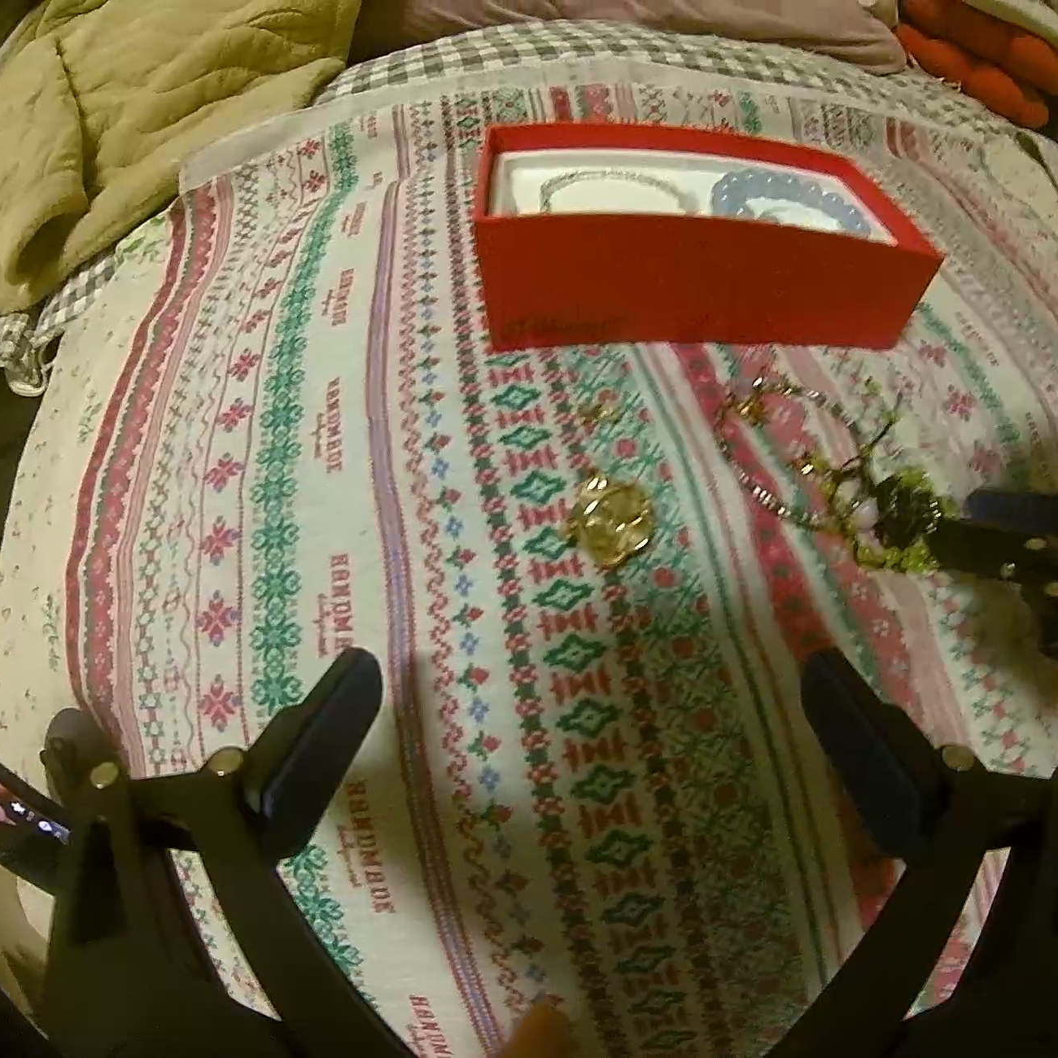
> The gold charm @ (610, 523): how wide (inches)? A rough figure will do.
It's about 1 inch across.
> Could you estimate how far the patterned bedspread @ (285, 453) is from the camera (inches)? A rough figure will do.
It's 6 inches away.
